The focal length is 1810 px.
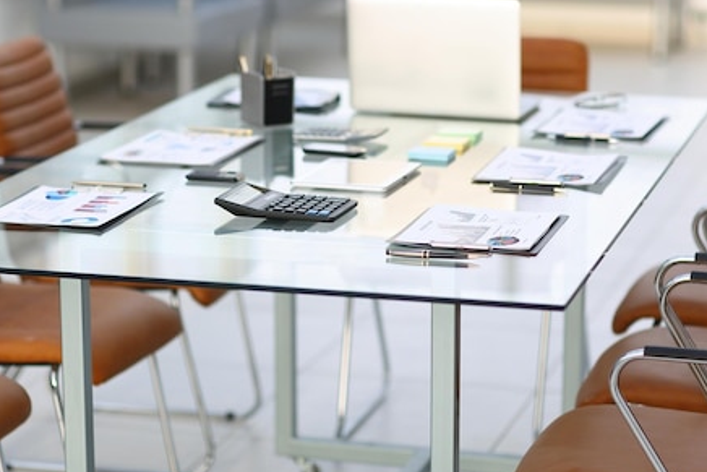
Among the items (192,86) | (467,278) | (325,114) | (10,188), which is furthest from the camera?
(192,86)

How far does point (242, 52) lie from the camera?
9.45 meters

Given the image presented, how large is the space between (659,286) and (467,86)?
43.3 inches

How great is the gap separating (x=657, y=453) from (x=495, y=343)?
2.40m

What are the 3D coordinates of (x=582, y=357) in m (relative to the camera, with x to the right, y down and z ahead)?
(0.54, 0.29, 4.30)

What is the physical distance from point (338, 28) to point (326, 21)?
18cm

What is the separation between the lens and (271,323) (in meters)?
5.59

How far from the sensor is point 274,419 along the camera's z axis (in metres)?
4.48

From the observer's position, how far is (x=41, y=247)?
326 centimetres

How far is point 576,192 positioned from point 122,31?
5.26m

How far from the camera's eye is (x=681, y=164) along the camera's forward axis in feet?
25.2

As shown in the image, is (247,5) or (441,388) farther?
(247,5)

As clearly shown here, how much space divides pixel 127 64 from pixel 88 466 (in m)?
6.36

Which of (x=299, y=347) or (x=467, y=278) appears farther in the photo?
(x=299, y=347)

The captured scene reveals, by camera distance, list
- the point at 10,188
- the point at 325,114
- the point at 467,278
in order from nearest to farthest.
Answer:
1. the point at 467,278
2. the point at 10,188
3. the point at 325,114

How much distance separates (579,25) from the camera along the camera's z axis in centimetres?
1125

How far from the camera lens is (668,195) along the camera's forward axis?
7152mm

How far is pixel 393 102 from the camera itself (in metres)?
4.52

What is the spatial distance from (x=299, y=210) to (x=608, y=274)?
8.94ft

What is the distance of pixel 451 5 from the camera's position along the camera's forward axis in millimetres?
4306

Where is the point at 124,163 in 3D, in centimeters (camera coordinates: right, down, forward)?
(-51, -16, 399)

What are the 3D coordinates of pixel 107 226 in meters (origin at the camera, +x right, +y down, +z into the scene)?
(-0.46, -0.02, 3.41)

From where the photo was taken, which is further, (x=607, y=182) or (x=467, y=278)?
(x=607, y=182)
